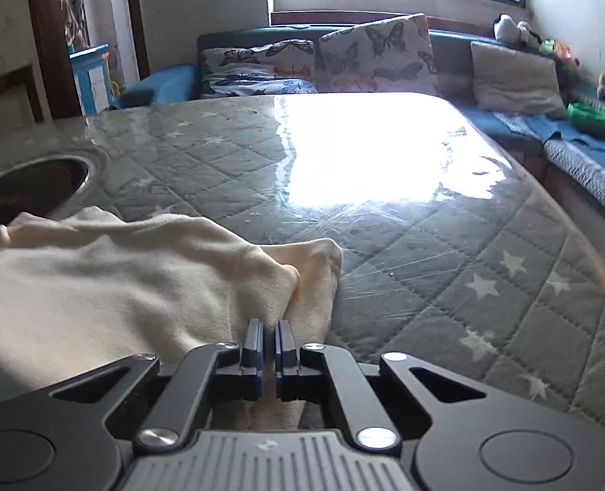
How far back from the cream garment at 92,283 is point 541,104 along the optical axis? [centimeters] about 136 cm
how far between the cream garment at 92,283 and point 445,290
[centimeters] about 20 cm
Report the depth value at point 256,208. [centimeters] about 28 cm
How far into the scene is point 117,210, counting from the camera? [centimeters] about 29 cm
So how far is point 329,21 from point 277,28? [centimeters] about 49 cm
Which is farther away in this picture, point 277,28 or point 445,290? point 277,28
